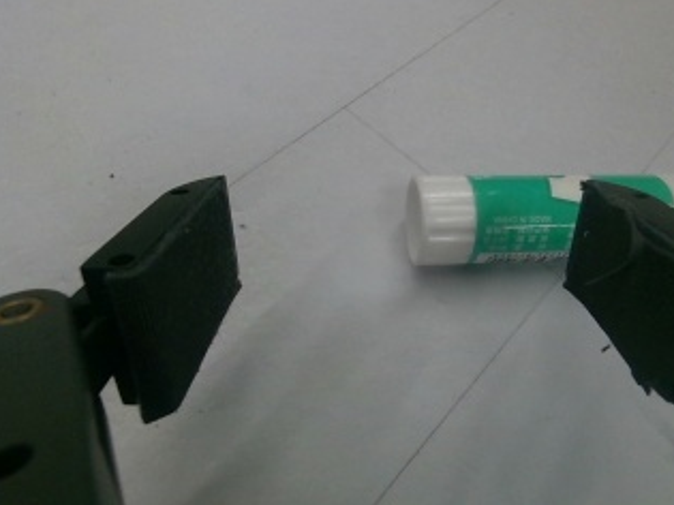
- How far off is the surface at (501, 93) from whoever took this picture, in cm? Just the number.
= 17.2
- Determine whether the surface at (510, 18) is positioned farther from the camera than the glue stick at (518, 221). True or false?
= True.
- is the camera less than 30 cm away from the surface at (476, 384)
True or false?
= True.
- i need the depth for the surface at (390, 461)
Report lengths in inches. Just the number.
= 4.4
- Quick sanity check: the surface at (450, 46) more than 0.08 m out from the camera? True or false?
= True.
